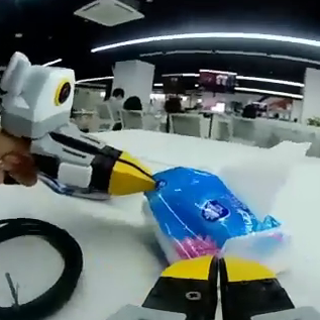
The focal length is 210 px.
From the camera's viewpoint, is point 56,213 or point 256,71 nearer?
point 56,213

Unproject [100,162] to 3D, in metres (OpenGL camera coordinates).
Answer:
(-0.057, -0.003, -0.199)

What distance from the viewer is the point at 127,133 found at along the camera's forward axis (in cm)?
108.4

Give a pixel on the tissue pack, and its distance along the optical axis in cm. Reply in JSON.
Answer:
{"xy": [210, 214], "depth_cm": 16.0}

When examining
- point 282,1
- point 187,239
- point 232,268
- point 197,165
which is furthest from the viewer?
point 282,1

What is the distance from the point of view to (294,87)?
4.355 meters

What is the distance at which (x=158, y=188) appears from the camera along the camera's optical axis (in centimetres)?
20.6

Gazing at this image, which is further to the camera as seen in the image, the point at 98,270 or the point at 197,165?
the point at 197,165

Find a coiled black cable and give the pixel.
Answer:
(18, 270)

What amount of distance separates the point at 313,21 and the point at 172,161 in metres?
4.121

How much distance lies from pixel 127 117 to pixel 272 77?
3850mm

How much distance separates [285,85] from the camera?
14.582ft

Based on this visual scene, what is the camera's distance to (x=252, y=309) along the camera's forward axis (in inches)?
2.22

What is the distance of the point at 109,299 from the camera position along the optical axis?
0.135 m

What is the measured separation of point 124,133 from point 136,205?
2.659 feet

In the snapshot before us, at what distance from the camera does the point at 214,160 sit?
59.6 centimetres

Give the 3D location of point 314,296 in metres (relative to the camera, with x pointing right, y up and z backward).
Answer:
(0.119, -0.117, -0.117)

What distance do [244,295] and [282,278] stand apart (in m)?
0.123

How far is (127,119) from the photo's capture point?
117.69 inches
